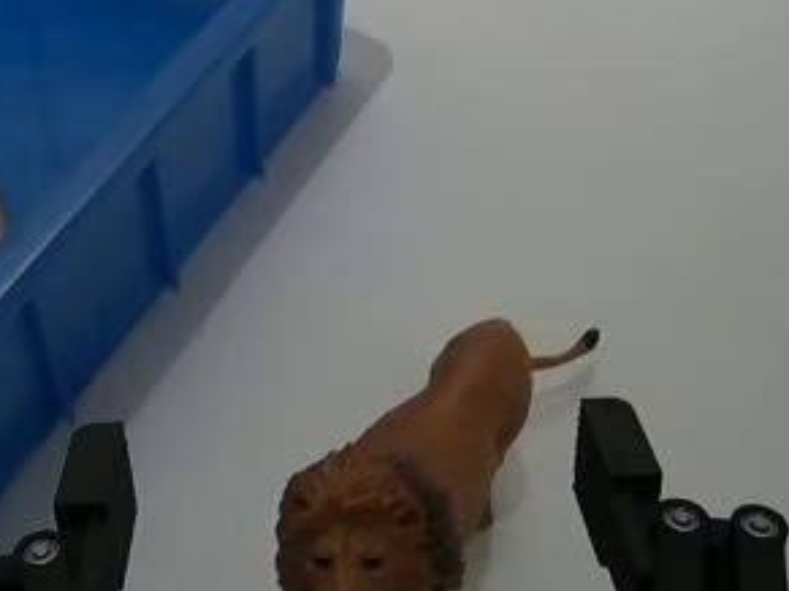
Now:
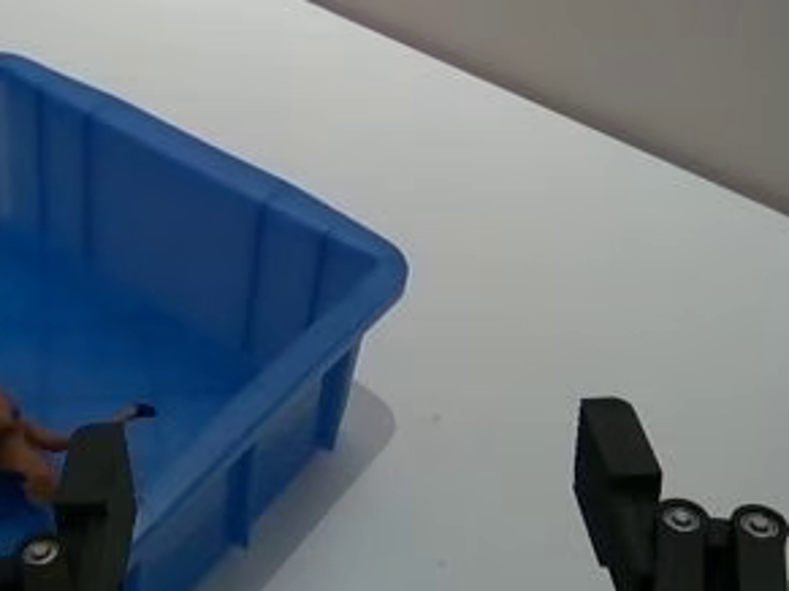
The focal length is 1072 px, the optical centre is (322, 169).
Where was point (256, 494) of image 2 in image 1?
[263, 123]
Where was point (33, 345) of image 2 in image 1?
[20, 35]
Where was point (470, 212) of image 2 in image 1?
out of view
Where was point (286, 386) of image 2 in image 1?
out of view
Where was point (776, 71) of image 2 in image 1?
out of view
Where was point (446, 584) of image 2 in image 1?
[461, 185]
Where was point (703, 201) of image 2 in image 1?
out of view
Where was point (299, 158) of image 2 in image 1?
out of view
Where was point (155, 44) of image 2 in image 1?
out of view
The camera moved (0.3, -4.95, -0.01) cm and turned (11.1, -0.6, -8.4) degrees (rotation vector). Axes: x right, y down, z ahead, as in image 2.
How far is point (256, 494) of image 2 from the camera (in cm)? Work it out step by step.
Match in image 1: (263, 123)
Lens distortion: small
With the camera's turn undone = (263, 123) rotated by (-11.1, 0.6, 8.4) degrees = (266, 324)
Shift in y = 324 − 494 = -170 px
Pixels from centre = 324 − 169 = 155 px
Depth = (focal length × move down − pixels from centre × move ahead) / shift = (1072 × (-4.95) − 155 × (-0.01)) / (-170) = (-5306.4 − (-1.55)) / (-170) = -5304.85 / (-170) = 31.2 cm
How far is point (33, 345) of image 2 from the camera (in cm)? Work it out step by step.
Match in image 1: (20, 35)
Lens distortion: small
With the camera's turn undone = (20, 35) rotated by (-11.1, 0.6, 8.4) degrees = (42, 201)
Shift in y = 201 − 345 = -144 px
Pixels from centre = 201 − 169 = 32 px
Depth = (focal length × move down − pixels from centre × move ahead) / shift = (1072 × (-4.95) − 32 × (-0.01)) / (-144) = (-5306.4 − (-0.32)) / (-144) = -5306.08 / (-144) = 36.8 cm
